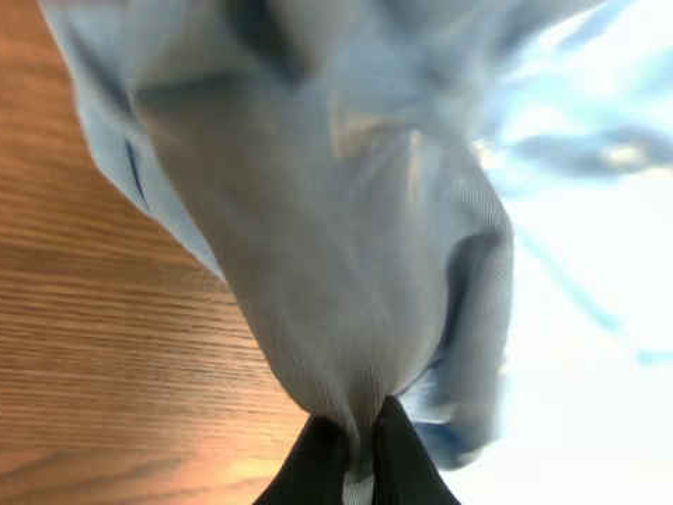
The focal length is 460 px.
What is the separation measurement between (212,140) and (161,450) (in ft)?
0.441

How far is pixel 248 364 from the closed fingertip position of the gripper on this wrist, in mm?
97

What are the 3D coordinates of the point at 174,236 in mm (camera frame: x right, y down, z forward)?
(-55, -5, 160)

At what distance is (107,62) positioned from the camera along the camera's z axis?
0.449 ft

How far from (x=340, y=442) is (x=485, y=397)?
0.145 m

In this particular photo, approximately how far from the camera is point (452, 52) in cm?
14.2

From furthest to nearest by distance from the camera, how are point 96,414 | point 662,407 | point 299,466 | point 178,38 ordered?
point 662,407, point 96,414, point 178,38, point 299,466

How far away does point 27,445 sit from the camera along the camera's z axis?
0.620ft

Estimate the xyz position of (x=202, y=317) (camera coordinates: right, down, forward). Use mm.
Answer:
(-50, 24, 173)

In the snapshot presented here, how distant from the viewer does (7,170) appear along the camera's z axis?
147 millimetres

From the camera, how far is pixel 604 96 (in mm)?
150

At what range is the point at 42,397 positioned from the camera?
0.181m

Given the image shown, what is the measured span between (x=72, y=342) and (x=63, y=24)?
0.354ft

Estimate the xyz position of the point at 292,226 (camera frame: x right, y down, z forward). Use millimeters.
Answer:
(-14, -8, 151)

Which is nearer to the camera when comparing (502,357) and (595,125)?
(595,125)

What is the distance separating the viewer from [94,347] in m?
0.174

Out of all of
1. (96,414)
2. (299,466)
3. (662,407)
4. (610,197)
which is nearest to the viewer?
(299,466)

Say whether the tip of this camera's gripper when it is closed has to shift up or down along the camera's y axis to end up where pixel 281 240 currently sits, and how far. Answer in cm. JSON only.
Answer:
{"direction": "up", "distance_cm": 3.8}

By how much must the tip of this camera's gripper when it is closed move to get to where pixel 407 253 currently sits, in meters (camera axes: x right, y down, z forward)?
(0.021, -0.034, 0.066)

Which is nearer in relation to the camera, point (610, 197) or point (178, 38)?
point (178, 38)

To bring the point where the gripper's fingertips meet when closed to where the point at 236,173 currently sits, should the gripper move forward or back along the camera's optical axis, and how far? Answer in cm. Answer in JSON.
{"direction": "forward", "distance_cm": 5.3}

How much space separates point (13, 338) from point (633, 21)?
0.239 metres

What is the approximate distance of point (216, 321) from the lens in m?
0.174

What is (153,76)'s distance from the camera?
0.139m

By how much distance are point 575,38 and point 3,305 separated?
0.213 metres

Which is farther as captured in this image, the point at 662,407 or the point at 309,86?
the point at 662,407

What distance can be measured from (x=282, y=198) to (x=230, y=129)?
0.088 ft
